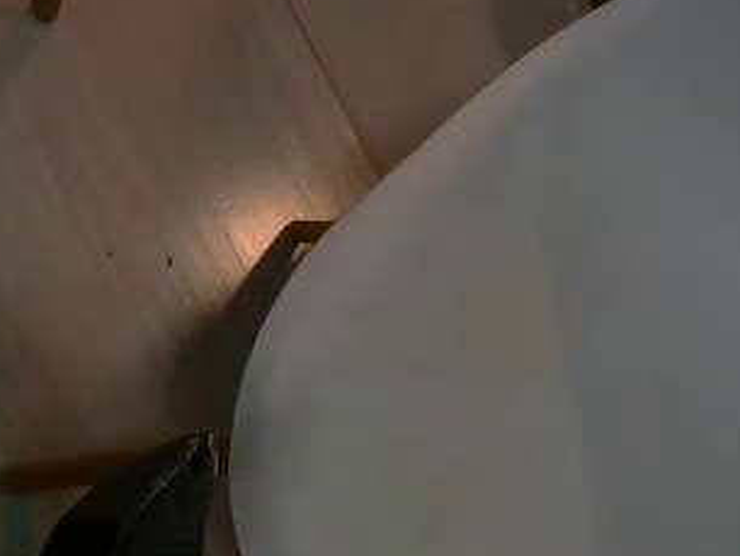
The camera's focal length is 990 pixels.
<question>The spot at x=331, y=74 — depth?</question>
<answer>107.6 cm.</answer>
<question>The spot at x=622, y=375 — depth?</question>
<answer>54.9 cm.</answer>
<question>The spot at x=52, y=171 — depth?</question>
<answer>86.6 cm.</answer>
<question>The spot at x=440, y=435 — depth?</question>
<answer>47.0 cm.</answer>
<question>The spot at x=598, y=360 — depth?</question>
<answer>54.2 cm.</answer>
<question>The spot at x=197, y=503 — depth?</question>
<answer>11.0 cm.</answer>
